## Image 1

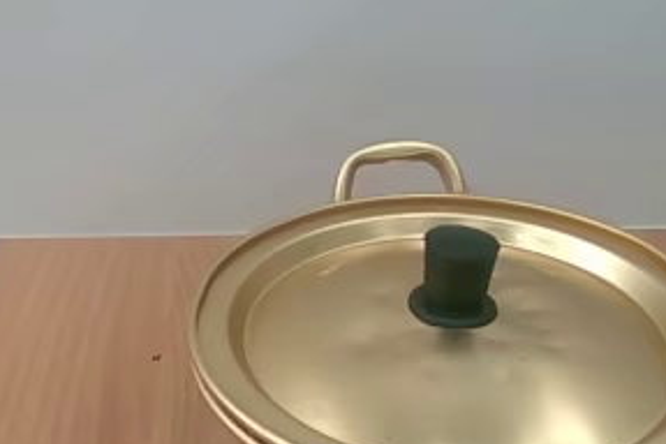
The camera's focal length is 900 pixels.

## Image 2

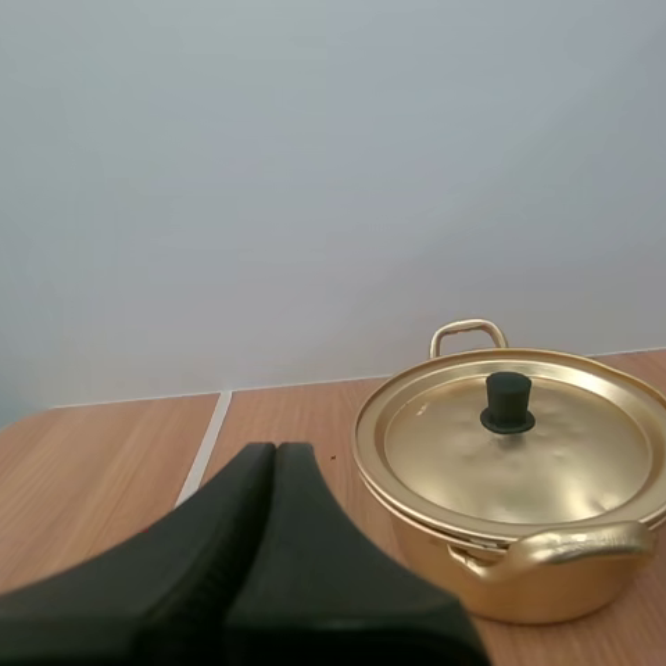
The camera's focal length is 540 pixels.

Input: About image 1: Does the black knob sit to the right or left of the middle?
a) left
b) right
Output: b) right
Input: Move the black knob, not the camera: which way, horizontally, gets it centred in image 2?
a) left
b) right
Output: a) left
